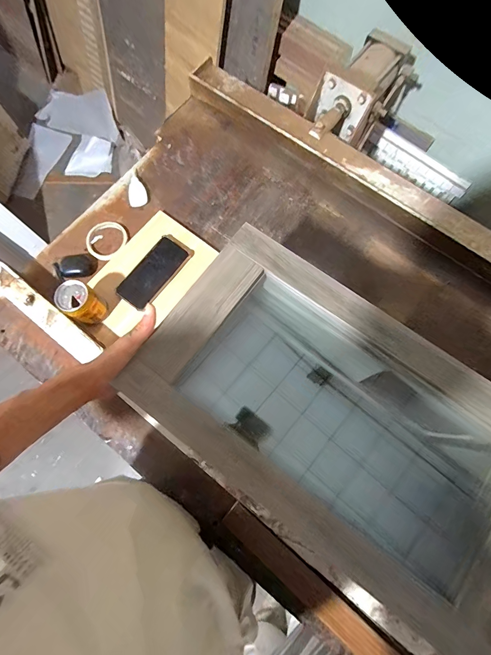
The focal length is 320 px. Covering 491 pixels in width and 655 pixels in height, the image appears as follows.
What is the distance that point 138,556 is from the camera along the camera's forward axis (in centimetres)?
29.0

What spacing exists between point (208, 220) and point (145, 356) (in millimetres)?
432

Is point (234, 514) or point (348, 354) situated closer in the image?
point (348, 354)

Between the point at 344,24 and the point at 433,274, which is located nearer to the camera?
the point at 433,274

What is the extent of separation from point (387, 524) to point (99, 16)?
2088 millimetres

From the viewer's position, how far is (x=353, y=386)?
1.620 ft

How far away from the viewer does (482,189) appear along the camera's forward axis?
1.04m

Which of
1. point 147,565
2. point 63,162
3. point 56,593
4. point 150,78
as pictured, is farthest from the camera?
point 63,162

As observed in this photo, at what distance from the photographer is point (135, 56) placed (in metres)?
1.45

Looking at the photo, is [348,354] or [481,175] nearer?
[348,354]

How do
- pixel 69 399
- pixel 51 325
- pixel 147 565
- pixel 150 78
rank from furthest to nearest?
1. pixel 150 78
2. pixel 51 325
3. pixel 69 399
4. pixel 147 565

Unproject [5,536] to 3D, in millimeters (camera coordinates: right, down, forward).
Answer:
(-168, 147, 225)

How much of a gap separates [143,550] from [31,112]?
8.737 feet

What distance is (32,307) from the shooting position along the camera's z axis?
2.199 feet

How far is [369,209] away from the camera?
73.0 centimetres

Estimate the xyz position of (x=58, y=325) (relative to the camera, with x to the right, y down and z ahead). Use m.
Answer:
(-0.389, -0.004, 0.666)

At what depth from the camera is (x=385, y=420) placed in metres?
0.48

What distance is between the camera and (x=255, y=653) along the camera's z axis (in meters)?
1.05

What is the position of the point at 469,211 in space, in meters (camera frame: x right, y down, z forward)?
(0.762, -0.394, 1.089)

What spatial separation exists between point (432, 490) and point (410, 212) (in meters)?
0.55

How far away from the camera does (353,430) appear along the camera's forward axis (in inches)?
18.72

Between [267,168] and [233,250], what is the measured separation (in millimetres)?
424

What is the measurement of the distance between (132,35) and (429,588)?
6.561 ft
